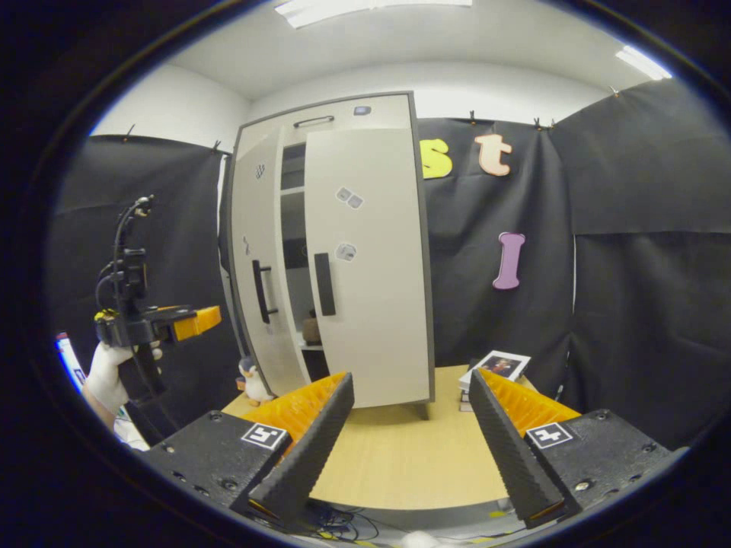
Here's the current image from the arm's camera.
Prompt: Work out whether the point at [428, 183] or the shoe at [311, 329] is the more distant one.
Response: the point at [428, 183]

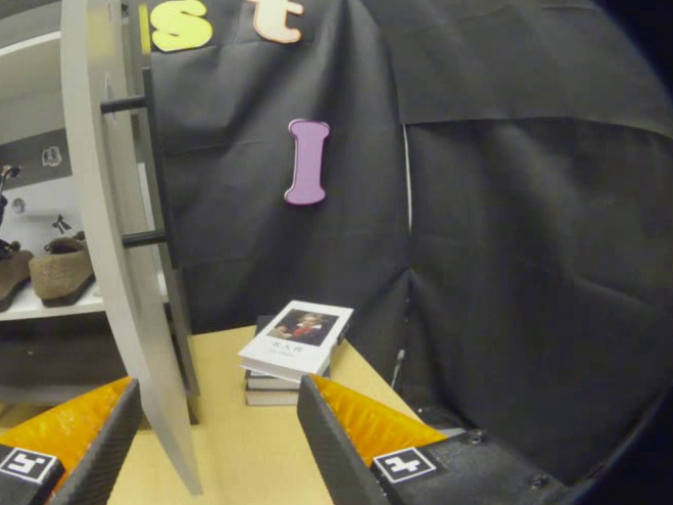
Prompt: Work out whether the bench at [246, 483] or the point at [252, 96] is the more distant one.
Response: the point at [252, 96]

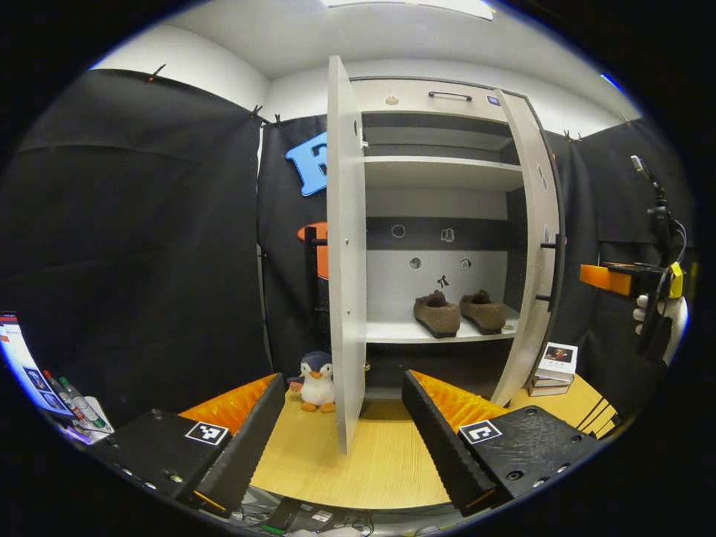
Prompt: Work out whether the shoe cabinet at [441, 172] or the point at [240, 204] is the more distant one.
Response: the point at [240, 204]

